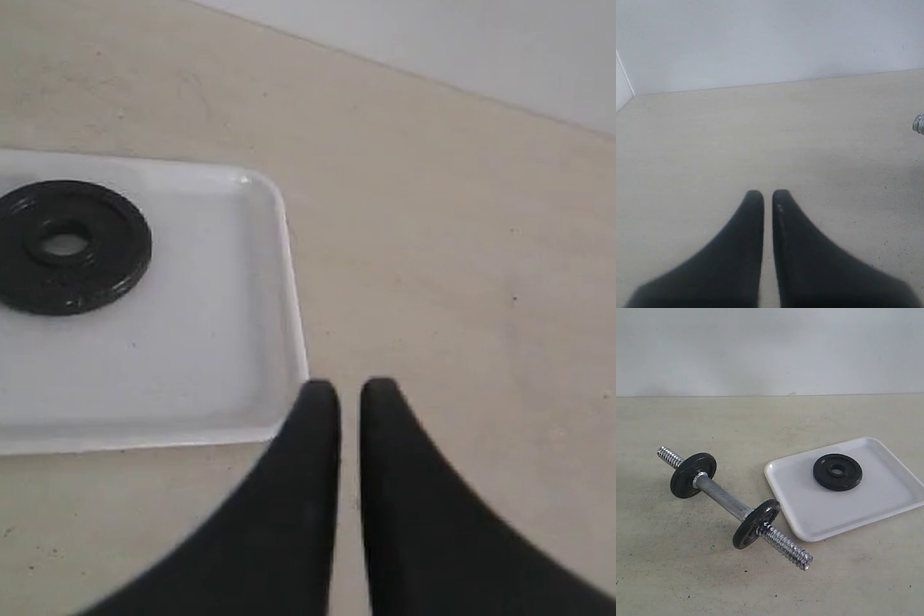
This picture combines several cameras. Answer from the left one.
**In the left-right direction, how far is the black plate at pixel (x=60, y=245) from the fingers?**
To line the gripper up with the black plate at pixel (x=60, y=245), it needs to move 0.164m left.

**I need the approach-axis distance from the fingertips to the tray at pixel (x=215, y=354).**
The along-axis distance from the fingertips to the tray at pixel (x=215, y=354) works out to 0.242m.

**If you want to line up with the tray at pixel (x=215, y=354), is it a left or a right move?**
The tray at pixel (x=215, y=354) lies to the gripper's left.

